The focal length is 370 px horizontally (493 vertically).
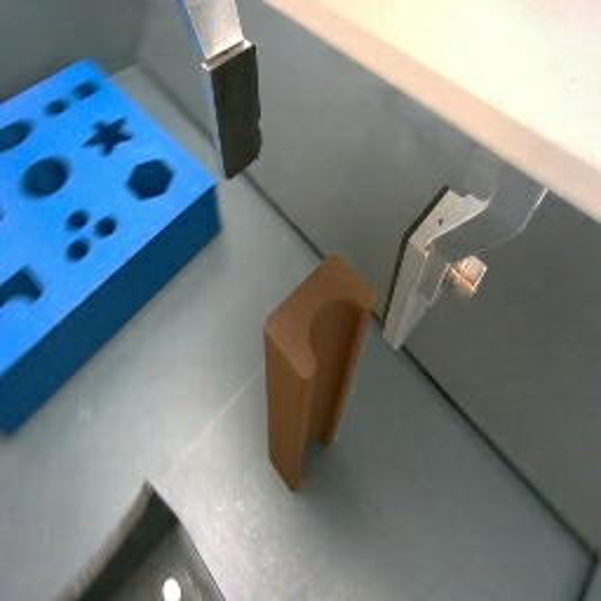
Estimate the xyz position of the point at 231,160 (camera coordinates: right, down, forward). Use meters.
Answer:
(-0.026, -0.044, 0.153)

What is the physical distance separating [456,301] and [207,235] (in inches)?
9.33

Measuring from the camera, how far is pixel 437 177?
30.5cm

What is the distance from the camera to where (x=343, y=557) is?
0.259 meters

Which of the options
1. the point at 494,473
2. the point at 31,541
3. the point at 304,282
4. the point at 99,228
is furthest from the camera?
the point at 99,228

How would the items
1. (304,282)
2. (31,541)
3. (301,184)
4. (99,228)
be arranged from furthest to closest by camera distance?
(301,184) > (99,228) > (31,541) > (304,282)

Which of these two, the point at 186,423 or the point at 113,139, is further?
the point at 113,139

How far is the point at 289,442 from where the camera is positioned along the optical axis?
21.5 cm

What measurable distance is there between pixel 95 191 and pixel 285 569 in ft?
0.948

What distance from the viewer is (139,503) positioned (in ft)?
0.671

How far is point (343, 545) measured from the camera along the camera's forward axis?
0.861ft

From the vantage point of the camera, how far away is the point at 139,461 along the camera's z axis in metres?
0.282

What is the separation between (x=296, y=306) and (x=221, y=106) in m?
0.071

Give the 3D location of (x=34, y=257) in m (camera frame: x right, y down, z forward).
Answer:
(-0.214, -0.027, 0.298)

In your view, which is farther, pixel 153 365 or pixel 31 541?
pixel 153 365

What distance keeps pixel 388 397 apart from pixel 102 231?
0.273 meters

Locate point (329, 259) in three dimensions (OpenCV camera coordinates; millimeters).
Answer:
(18, -15, 180)

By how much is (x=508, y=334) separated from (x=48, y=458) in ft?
1.190

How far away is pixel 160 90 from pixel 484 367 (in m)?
0.456

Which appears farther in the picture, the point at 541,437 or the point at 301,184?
the point at 301,184

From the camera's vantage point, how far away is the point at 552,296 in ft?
0.869

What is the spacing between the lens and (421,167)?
311 millimetres

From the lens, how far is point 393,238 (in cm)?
32.6
